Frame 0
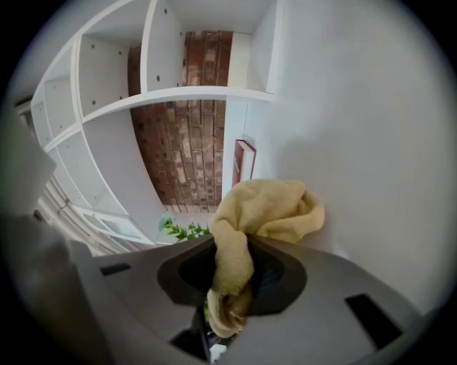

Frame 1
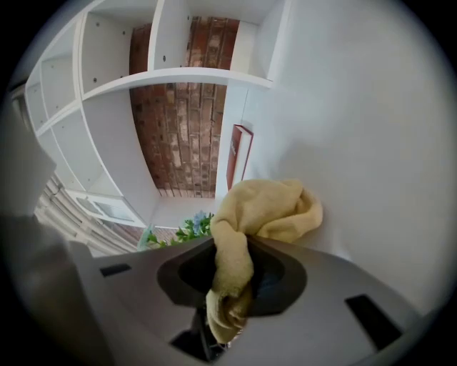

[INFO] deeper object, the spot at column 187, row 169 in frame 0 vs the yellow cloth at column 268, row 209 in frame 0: the spot at column 187, row 169 in frame 0
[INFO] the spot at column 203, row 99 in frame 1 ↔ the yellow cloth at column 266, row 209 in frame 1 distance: 53.8 cm
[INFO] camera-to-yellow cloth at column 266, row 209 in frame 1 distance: 10.2 cm
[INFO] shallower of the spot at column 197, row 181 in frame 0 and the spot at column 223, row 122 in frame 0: the spot at column 223, row 122 in frame 0
